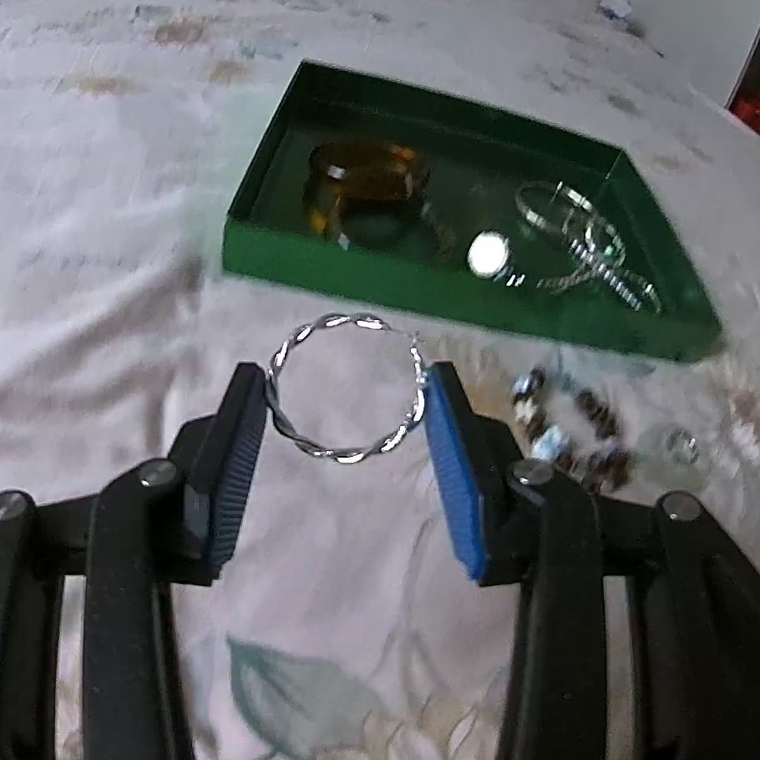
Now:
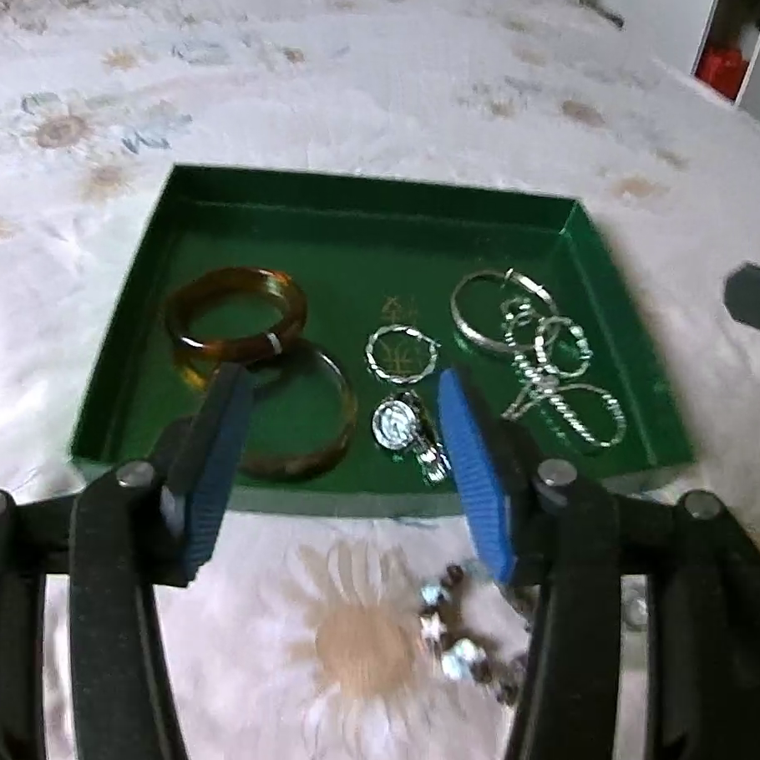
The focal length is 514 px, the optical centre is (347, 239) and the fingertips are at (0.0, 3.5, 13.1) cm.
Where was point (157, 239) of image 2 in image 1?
[287, 111]
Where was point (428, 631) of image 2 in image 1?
[521, 414]
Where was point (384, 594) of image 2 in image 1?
[482, 380]
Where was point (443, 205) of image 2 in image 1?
[515, 132]
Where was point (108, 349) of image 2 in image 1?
[251, 171]
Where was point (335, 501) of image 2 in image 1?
[439, 306]
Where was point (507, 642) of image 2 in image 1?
[585, 444]
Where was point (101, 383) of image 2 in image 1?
[246, 190]
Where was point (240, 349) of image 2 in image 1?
[374, 184]
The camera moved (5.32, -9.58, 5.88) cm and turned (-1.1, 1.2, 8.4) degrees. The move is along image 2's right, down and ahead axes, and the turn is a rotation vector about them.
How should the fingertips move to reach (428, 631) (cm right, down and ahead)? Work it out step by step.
Match in image 1: (521, 414)
Lens distortion: too large to triangulate
Depth ≈ 16.2 cm
Right of the camera ≈ 3.3 cm
Down from the camera ≈ 15.9 cm
Offset = (right, down, depth) − fingertips = (3.3, 15.9, 16.2) − (0.0, 3.5, 13.1) = (3.3, 12.4, 3.1) cm
Would closing now pinch that exact spot? no
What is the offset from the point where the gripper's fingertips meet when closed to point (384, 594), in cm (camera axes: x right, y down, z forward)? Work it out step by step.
Match in image 1: (482, 380)
Lens distortion: too large to triangulate
Depth ≈ 17.7 cm
Right of the camera ≈ 1.6 cm
Down from the camera ≈ 14.8 cm
Offset = (right, down, depth) − fingertips = (1.6, 14.8, 17.7) − (0.0, 3.5, 13.1) = (1.6, 11.3, 4.6) cm
Would closing now pinch that exact spot? no
